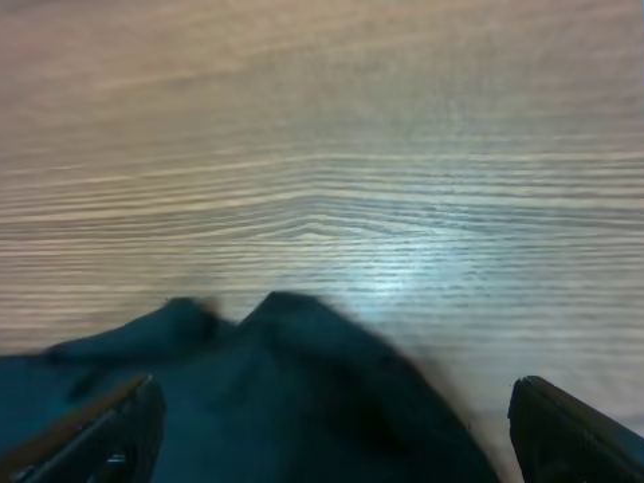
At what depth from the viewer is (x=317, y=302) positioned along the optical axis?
213 mm

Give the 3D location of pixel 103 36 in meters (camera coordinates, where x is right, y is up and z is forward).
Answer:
(-0.137, 0.129, 0.276)

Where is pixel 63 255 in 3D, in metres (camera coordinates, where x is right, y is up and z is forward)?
(-0.146, -0.008, 0.249)

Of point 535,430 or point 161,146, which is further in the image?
point 161,146

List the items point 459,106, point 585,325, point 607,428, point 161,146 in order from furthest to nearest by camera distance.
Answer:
point 161,146
point 459,106
point 585,325
point 607,428

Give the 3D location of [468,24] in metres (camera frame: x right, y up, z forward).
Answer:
(0.078, 0.115, 0.227)

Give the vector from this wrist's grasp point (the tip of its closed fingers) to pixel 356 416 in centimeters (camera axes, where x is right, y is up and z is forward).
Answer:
(1.2, -4.3, 9.8)

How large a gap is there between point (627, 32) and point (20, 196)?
0.345 metres

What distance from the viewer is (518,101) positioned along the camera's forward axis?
0.700 feet

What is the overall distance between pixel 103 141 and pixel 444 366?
22.7 centimetres

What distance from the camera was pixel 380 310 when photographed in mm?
207

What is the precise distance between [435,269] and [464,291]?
1.7 cm

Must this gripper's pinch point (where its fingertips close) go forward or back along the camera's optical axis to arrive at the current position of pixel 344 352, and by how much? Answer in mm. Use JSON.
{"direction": "forward", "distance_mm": 103}

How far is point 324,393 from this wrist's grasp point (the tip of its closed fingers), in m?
0.106

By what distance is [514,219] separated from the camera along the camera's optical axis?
20.2 centimetres

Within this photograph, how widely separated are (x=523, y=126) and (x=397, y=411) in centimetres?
14.8

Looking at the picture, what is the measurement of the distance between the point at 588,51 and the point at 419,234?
0.125m

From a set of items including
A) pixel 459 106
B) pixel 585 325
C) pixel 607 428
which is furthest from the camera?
pixel 459 106

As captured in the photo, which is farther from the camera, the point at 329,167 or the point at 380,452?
the point at 329,167

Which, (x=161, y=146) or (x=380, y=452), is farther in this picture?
(x=161, y=146)

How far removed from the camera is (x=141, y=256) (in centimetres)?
23.9

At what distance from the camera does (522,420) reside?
3.48 inches

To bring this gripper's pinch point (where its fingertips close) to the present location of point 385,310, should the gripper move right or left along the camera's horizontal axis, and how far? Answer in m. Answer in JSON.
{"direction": "right", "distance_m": 0.028}

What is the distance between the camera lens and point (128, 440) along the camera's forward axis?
0.081 m

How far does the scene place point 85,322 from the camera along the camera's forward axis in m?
0.238

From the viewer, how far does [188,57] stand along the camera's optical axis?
259 millimetres

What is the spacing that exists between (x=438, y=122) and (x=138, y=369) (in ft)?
0.632
